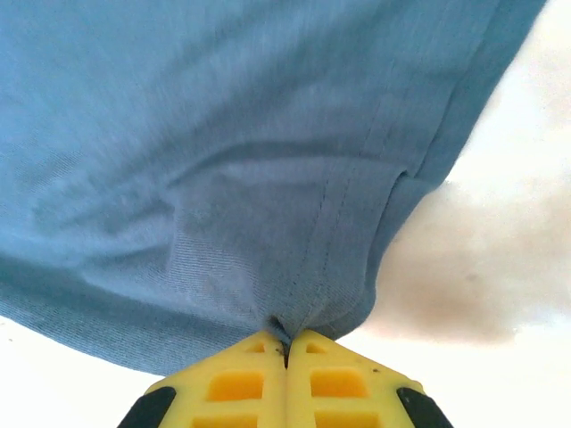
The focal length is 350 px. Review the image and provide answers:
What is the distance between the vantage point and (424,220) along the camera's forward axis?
107 millimetres

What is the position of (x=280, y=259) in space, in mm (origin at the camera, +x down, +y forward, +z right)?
(13, 112, -2)

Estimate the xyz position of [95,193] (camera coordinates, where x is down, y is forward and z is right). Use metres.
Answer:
(-0.009, 0.136, -0.074)

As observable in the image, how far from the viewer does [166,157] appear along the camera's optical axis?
0.413ft

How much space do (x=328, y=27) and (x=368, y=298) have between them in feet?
0.277

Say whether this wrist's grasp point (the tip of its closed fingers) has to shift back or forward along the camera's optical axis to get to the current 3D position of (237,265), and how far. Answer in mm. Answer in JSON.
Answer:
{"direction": "forward", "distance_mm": 22}

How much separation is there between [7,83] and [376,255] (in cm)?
16.1

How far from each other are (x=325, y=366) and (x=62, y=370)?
5.51 inches

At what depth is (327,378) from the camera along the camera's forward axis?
7.1cm

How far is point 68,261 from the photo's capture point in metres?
0.145

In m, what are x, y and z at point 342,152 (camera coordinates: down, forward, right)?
(-0.021, 0.110, 0.018)

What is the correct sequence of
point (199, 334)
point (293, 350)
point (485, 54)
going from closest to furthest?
point (293, 350) < point (485, 54) < point (199, 334)

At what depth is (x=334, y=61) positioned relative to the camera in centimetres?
10.7

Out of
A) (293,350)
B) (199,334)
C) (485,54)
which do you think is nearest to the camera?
(293,350)

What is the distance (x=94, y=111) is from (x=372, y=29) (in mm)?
104

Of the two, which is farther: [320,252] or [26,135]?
[26,135]

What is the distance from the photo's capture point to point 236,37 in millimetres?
114

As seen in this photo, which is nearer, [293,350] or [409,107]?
[293,350]

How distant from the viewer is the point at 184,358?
130 millimetres

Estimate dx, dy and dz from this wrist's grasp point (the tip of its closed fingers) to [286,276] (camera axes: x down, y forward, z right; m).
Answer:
(-0.017, 0.016, 0.000)

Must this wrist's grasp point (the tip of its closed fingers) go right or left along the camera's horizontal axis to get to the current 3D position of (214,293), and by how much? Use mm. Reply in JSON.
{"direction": "left", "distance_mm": 25}

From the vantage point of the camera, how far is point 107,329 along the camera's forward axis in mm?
137

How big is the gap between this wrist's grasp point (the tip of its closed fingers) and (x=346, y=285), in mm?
27

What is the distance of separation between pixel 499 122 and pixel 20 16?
0.175m

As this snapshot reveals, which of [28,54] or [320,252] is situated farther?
[28,54]

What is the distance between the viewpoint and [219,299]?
0.396 feet

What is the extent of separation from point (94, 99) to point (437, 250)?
134 mm
